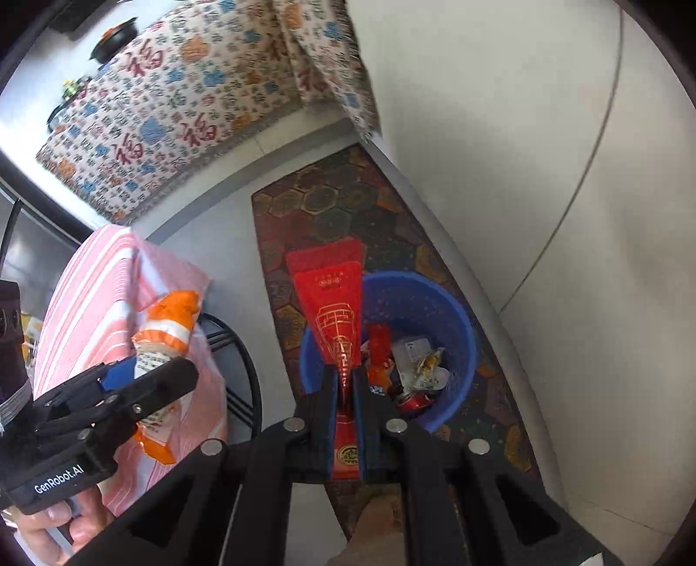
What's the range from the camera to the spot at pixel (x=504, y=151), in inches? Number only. 10.2
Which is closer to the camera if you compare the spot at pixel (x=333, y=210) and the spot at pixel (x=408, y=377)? spot at pixel (x=408, y=377)
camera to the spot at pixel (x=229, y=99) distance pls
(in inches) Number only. 25.8
